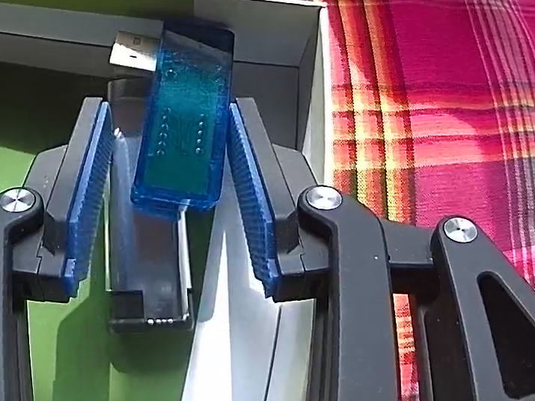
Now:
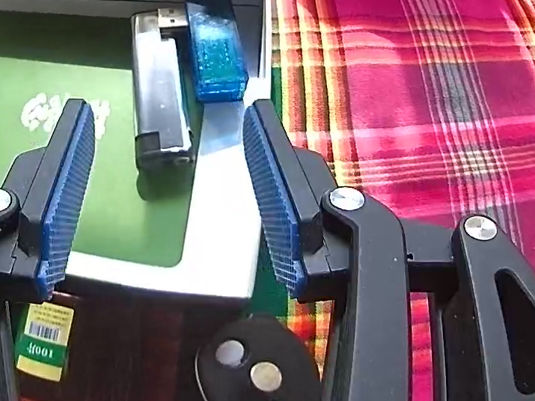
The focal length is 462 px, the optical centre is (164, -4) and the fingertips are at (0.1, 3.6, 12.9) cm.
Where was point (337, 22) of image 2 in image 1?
[403, 96]
